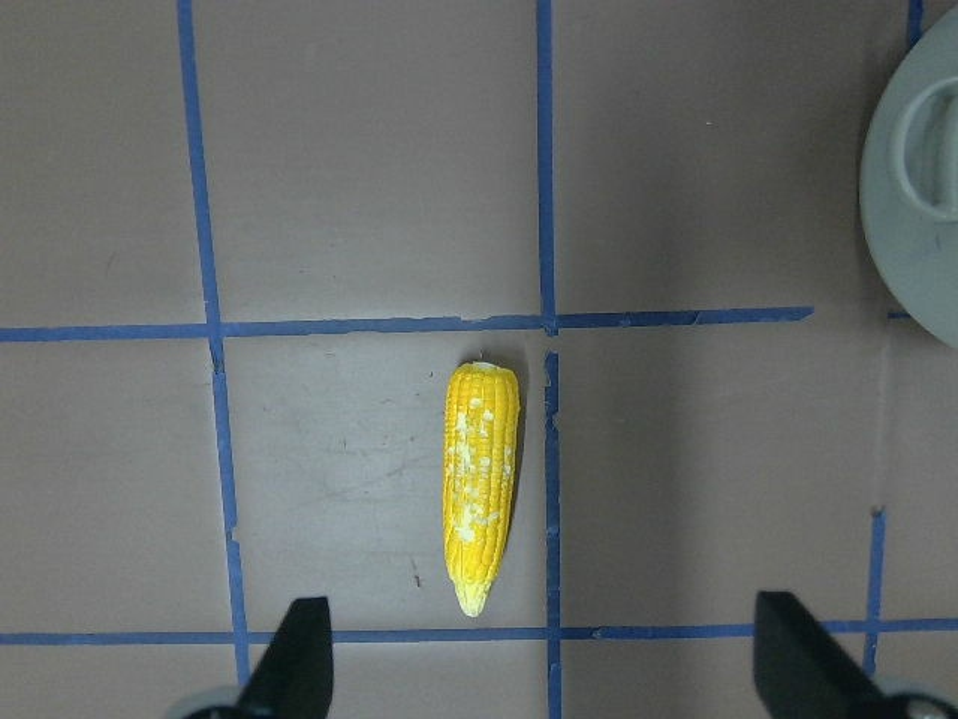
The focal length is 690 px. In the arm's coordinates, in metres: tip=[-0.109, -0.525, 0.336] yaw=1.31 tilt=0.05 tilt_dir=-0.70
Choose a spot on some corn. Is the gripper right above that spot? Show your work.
Corn: at (484, 390)
Spot straight below the gripper: (511, 378)
Offset right in the picture ≈ -0.018 m
Offset up in the picture ≈ -0.005 m
Picture right, in the arm's axes = (cos(yaw), sin(yaw)) = (cos(1.31), sin(1.31)) = (0.258, 0.966)
Picture up, in the arm's axes = (-sin(yaw), cos(yaw)) = (-0.966, 0.258)
Move = offset right · picture right + offset up · picture up = -0.018 · (0.258, 0.966) + (-0.005) · (-0.966, 0.258) = (0.000, -0.019) m
Target = tip + move = (-0.109, -0.525) + (0.000, -0.019) = (-0.109, -0.544) m
Length of the move = √(0.000² + (-0.019)²) = 0.019 m
Lined up (within 0.02 m)? 0.019 < 0.02, so yes
